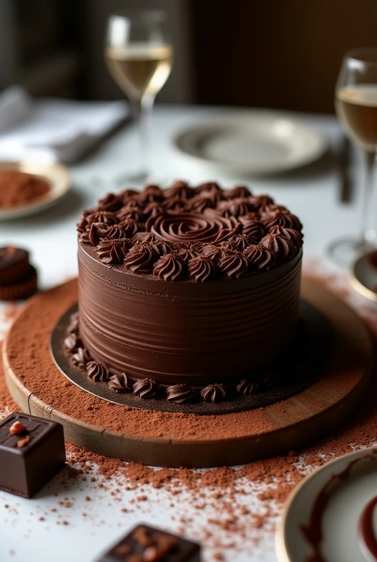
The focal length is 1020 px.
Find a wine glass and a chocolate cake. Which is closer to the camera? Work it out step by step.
Wine glass: pixel (140, 67), depth ≈ 115.6 cm
Chocolate cake: pixel (185, 291), depth ≈ 79.7 cm
Comparison: 79.7 < 115.6
Closer to the camera: chocolate cake
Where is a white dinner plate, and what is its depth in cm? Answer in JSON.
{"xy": [251, 143], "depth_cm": 129.7}
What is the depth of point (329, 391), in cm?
82.9
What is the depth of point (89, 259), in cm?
83.5
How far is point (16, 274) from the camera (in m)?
0.98
